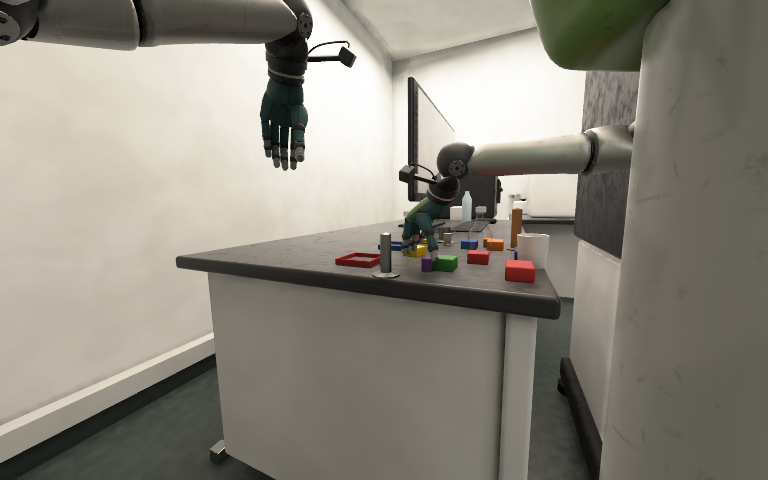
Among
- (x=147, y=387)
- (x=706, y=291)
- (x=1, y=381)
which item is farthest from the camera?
(x=147, y=387)

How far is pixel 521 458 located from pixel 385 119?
12.680 ft

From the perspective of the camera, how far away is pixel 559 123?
3178mm

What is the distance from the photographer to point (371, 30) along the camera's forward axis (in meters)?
3.185

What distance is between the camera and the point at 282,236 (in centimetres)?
214.1

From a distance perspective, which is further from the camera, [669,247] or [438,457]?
[438,457]

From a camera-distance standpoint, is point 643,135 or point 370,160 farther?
point 370,160

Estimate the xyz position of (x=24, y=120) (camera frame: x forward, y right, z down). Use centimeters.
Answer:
(98.7, -128.8, -42.8)

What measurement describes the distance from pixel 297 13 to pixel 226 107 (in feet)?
5.272

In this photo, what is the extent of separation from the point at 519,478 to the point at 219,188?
6.083 ft

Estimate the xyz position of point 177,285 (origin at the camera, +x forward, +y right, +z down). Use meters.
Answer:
(1.470, -1.102, 0.243)

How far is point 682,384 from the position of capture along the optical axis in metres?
0.158

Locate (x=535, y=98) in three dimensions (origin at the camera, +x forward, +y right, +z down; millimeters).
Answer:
(3243, 1784, -1666)

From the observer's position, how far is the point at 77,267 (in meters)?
1.125

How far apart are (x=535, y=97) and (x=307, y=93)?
2.632 metres

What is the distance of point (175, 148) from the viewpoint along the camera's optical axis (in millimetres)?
1434

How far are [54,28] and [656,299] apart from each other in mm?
471

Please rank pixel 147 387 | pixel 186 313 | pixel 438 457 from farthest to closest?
pixel 186 313 > pixel 147 387 > pixel 438 457

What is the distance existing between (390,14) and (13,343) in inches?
143.61

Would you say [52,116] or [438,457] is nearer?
[438,457]

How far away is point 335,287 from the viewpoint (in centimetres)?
61.7

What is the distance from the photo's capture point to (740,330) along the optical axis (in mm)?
137

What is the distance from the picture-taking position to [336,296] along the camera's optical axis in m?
0.681
